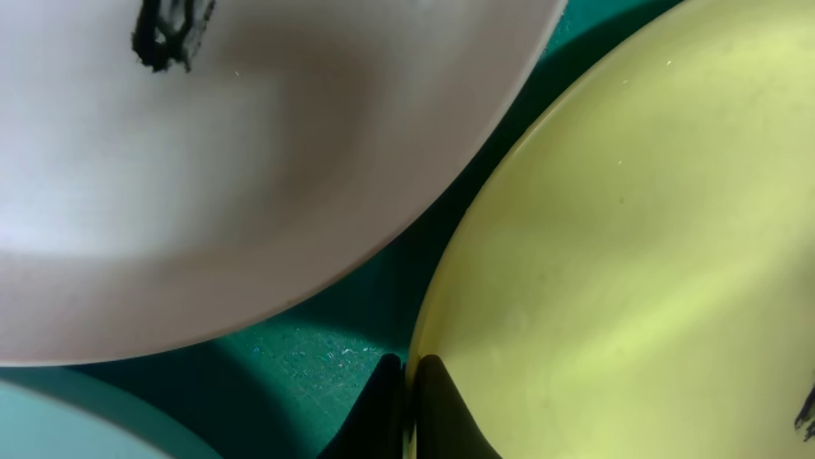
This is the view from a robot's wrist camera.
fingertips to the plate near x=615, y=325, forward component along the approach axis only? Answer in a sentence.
The axial distance from the jaws to the plate near x=615, y=325 is 0.015m.
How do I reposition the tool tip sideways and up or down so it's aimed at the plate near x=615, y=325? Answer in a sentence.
To point right at the plate near x=615, y=325, I need to shift 0.055m right and 0.003m up.
